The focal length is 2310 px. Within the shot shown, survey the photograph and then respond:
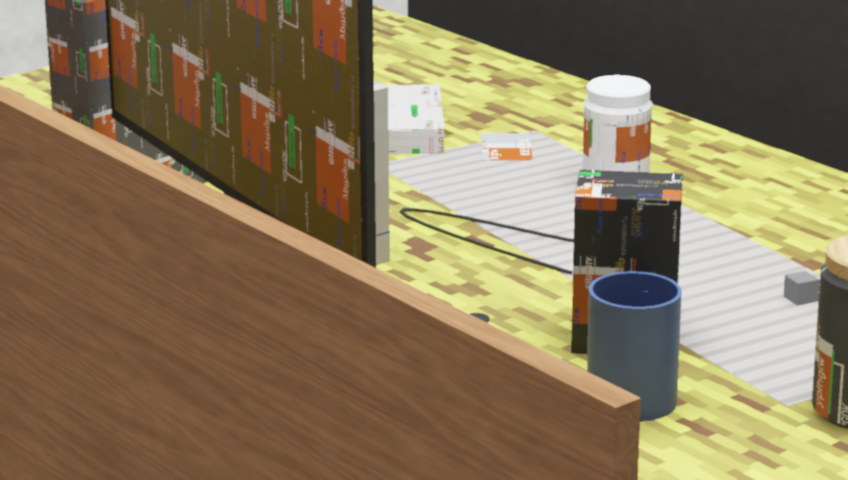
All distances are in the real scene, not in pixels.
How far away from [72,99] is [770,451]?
821 mm

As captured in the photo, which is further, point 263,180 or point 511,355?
point 263,180

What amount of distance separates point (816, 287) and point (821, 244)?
144 millimetres

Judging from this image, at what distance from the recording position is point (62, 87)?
7.506ft

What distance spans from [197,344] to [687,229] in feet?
2.419

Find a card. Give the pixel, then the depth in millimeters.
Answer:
(506,147), 2502 millimeters

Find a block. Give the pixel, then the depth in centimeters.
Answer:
(801, 288), 210.3 centimeters

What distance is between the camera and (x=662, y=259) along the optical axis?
1971 mm

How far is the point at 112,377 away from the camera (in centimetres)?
180.4

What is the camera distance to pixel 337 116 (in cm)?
185.6

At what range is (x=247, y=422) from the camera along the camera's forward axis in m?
1.657

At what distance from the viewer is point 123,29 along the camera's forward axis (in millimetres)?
2197

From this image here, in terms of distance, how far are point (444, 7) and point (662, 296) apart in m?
1.208

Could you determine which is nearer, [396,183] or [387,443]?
[387,443]

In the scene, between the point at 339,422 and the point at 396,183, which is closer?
the point at 339,422

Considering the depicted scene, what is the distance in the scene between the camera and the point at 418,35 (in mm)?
2887

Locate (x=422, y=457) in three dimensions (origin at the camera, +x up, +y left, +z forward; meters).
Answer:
(-0.141, 0.001, 1.493)

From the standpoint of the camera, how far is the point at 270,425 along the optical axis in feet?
5.359

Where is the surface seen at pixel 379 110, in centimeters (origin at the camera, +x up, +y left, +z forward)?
(12.0, 4.1, 214.5)
